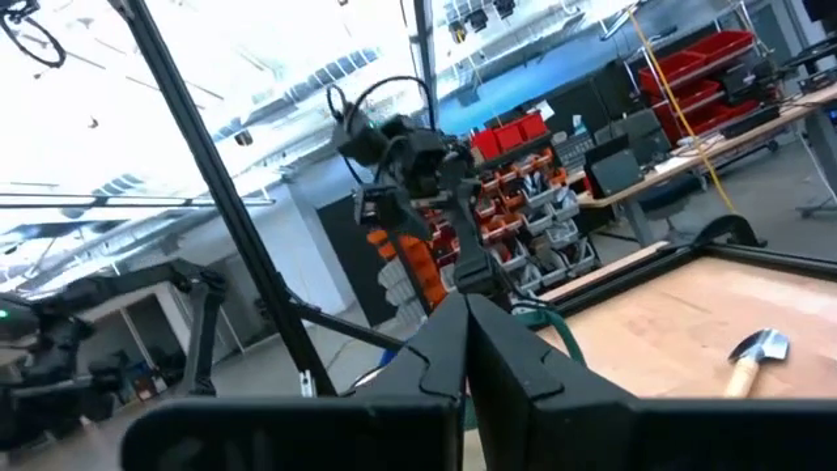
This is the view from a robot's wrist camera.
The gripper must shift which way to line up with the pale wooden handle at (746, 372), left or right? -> right
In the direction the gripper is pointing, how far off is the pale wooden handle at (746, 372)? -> 8.9 in
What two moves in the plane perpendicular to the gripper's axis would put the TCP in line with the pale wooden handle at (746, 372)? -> 11.5 in to the right and 7.8 in down
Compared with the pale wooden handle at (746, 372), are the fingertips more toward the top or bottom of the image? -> top
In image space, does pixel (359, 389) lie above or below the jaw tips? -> below
